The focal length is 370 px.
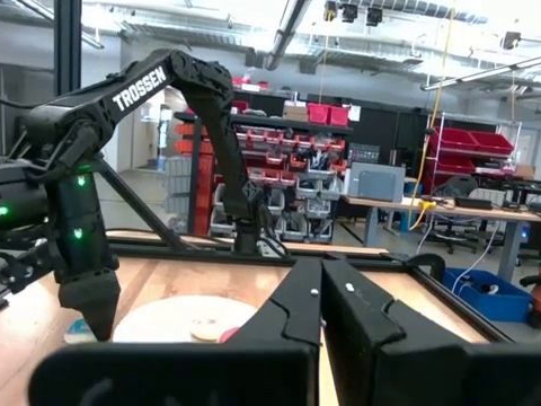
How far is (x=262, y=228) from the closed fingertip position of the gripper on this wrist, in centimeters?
66.2

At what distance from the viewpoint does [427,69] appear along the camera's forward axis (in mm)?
4442

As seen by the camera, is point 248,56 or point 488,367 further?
point 248,56

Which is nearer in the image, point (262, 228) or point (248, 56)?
point (262, 228)

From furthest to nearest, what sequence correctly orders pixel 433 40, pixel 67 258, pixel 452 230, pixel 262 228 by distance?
pixel 433 40
pixel 452 230
pixel 262 228
pixel 67 258

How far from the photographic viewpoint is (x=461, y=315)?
0.58m

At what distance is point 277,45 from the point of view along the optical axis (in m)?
4.41

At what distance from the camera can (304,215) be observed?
2140mm

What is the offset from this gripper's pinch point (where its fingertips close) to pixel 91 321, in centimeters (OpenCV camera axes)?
(-21.6, 11.6, 30.8)

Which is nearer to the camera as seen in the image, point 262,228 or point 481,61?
point 262,228

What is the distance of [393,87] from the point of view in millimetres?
4606

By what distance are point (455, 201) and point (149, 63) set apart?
89.99 inches

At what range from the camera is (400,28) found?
4.10m

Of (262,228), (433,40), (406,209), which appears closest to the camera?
(262,228)

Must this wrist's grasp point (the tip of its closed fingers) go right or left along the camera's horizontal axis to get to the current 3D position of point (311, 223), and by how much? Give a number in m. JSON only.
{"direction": "right", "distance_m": 0.237}

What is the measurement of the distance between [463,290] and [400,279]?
69.00 inches

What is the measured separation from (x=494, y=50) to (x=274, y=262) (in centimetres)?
470.8

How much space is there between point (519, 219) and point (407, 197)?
2.299 ft

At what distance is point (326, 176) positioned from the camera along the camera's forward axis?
7.038 feet

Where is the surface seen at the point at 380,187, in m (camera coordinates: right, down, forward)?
(0.659, -0.091, 2.156)

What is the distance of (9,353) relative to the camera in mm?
406

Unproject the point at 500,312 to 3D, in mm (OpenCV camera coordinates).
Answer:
(1390, 663, 2128)

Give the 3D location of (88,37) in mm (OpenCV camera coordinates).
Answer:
(-2182, -1982, 4419)

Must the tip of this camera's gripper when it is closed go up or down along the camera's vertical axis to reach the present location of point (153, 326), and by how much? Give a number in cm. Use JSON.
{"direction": "down", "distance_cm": 13.9}

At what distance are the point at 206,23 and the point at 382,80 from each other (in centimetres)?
228.5

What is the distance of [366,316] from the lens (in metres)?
0.07
